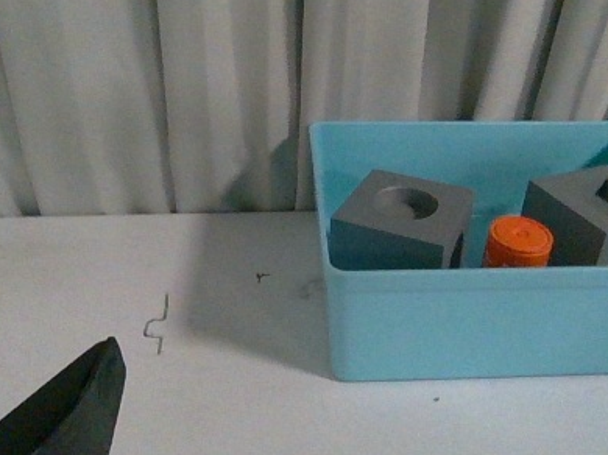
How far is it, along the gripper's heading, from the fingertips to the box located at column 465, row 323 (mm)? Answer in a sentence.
The gripper's remaining advance to be level with the box located at column 465, row 323 is 238 millimeters.

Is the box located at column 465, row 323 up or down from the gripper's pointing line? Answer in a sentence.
In the gripper's frame, the vertical direction toward the box located at column 465, row 323 is down.

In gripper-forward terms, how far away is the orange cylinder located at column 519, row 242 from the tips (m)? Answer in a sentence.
Along where the gripper points, the separation between its tips and the orange cylinder located at column 519, row 242 is 0.300 meters.

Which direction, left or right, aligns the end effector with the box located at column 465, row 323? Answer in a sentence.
The side of the gripper that the box located at column 465, row 323 is on is the right.

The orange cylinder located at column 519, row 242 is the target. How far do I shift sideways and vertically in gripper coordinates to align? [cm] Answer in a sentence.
The alignment correction needed for the orange cylinder located at column 519, row 242 in the gripper frame is 14.5 centimeters right and 17.0 centimeters down.

